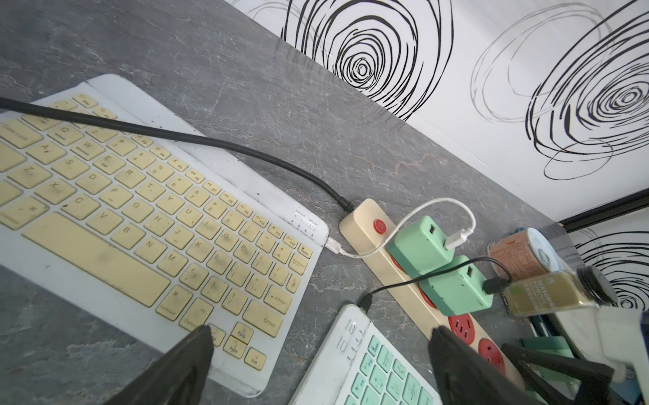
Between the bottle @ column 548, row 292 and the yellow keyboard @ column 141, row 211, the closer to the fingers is the yellow keyboard.
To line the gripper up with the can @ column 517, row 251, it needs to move 30 cm right.
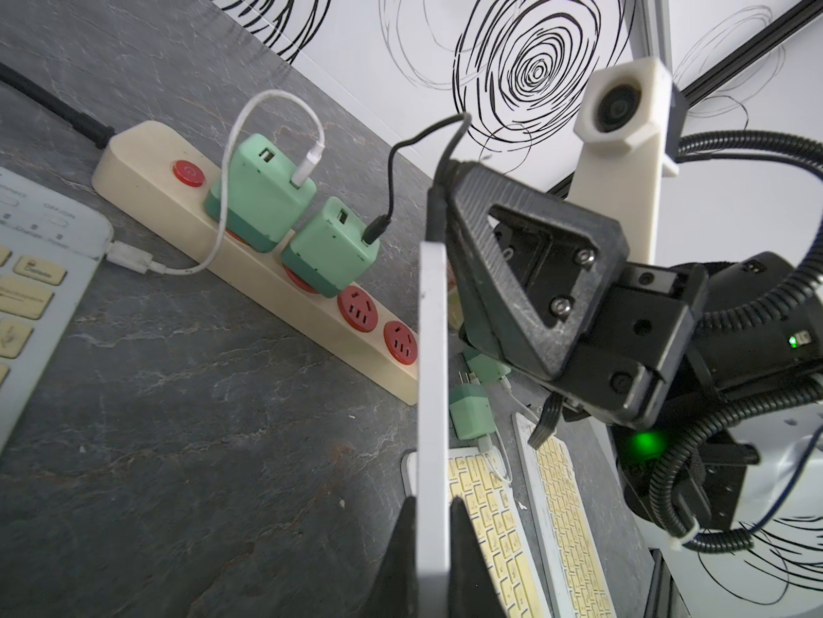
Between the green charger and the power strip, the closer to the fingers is the green charger.
